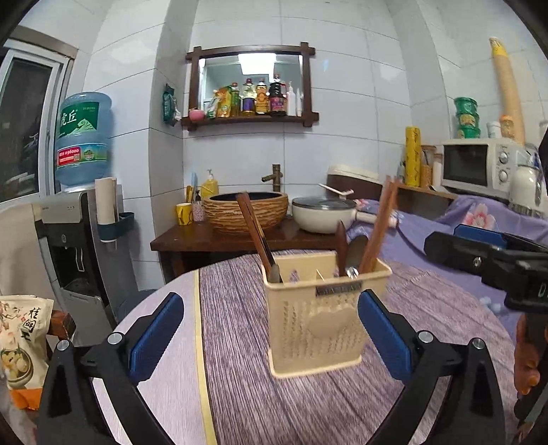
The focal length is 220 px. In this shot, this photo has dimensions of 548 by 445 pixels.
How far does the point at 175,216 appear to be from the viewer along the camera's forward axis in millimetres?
1083

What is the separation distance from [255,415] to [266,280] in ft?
0.557

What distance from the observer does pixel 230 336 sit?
1.050 feet

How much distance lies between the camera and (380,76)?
3.556ft

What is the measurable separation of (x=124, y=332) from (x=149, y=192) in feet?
2.210

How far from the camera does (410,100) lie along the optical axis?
111.5cm

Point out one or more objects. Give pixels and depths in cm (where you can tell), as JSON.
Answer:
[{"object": "water dispenser", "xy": [77, 218]}, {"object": "cream plastic utensil holder", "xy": [316, 320], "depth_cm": 21.3}, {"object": "white pot", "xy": [325, 213], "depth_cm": 81.4}, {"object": "snack bag", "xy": [20, 346]}, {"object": "woven basin", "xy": [225, 215], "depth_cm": 83.6}, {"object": "wooden spoon", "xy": [341, 245], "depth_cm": 26.2}]

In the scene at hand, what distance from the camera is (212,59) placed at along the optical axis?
1036 mm

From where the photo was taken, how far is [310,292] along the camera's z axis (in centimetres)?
20.4

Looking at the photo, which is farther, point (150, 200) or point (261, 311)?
point (150, 200)

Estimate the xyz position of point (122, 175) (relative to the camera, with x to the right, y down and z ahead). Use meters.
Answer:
(-0.679, -0.216, 0.786)

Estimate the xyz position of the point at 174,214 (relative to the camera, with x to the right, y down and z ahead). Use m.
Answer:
(-0.525, -0.044, 1.066)

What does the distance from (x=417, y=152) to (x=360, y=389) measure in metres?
1.267

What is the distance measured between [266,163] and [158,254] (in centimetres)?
75.3

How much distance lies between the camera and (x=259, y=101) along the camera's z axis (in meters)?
1.043

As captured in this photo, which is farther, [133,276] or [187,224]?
[187,224]

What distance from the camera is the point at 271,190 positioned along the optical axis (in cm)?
124.2

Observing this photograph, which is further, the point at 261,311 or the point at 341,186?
the point at 341,186
